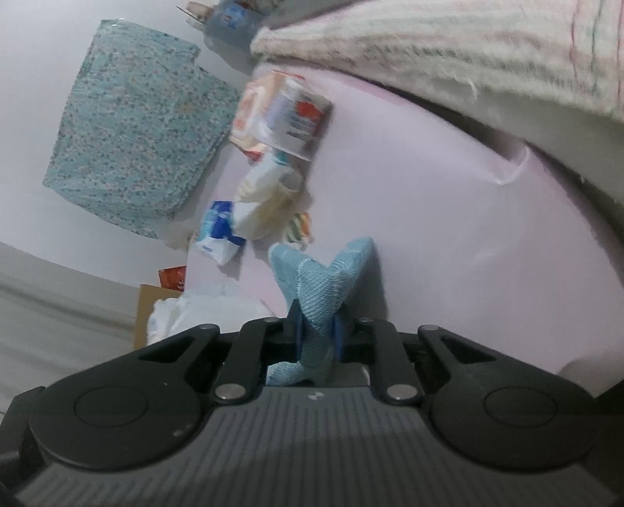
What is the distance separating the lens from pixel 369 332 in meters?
0.09

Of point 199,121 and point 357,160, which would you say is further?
point 199,121

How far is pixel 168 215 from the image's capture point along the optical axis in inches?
75.60

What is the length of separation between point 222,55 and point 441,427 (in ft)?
6.17

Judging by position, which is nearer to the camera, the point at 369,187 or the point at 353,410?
the point at 353,410

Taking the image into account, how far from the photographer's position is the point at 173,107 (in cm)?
153.6

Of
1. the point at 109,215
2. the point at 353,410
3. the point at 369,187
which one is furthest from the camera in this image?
the point at 109,215

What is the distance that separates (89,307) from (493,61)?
7.460 feet

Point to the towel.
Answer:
(328, 273)

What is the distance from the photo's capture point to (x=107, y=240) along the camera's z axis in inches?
69.05

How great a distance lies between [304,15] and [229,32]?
124.9cm

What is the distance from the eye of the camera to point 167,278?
1.68 metres

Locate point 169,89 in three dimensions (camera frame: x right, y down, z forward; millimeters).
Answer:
(-907, -944, 1466)

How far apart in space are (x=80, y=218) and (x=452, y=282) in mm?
2449

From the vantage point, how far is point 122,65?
1266 mm

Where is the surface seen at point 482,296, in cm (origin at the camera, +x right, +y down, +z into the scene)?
(7.8, 2.6, 11.9)

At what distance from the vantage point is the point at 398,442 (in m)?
0.04

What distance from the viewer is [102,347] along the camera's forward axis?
1.49 meters
